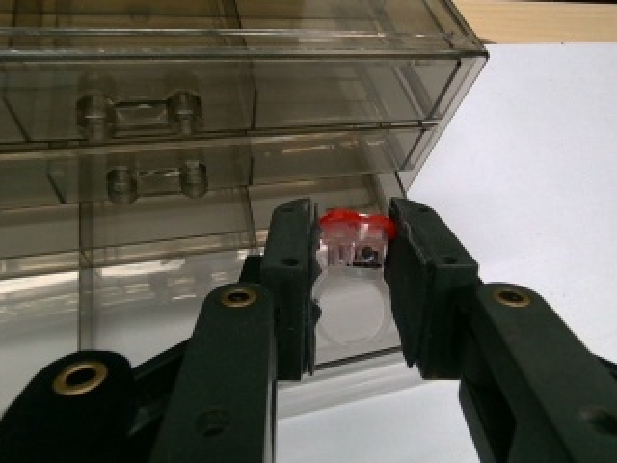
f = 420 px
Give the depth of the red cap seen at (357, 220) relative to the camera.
approx. 0.101 m

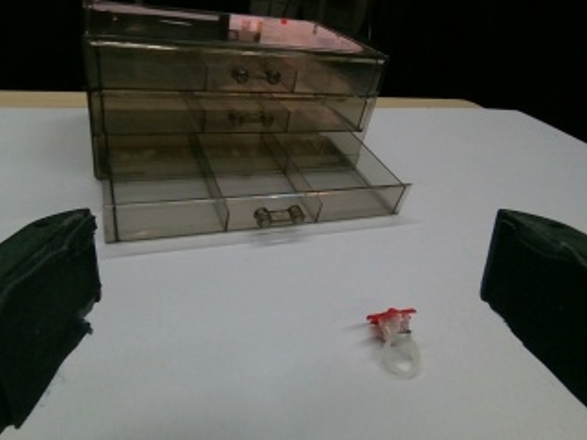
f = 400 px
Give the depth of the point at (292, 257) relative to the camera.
approx. 0.269 m

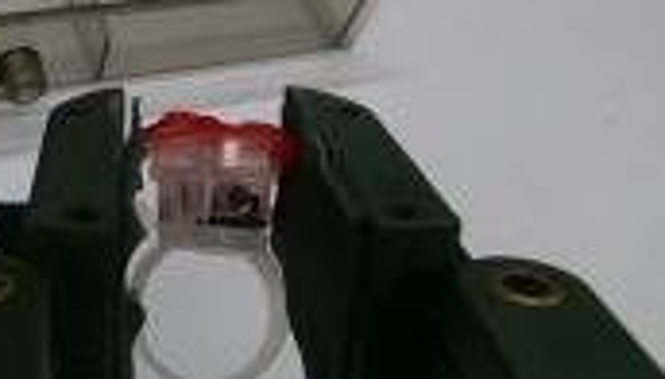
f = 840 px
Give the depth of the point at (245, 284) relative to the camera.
approx. 0.197 m

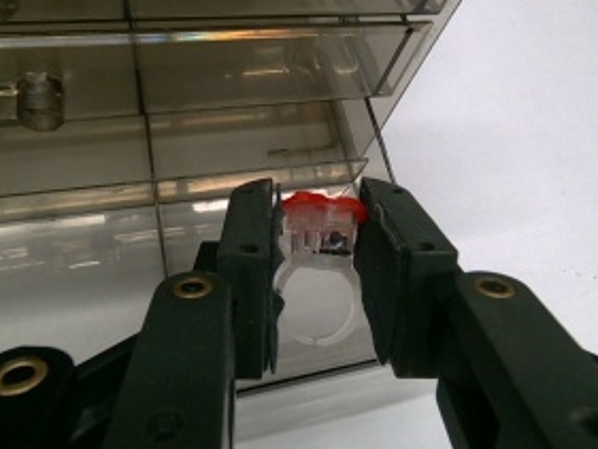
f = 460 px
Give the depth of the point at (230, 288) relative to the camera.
approx. 0.072 m

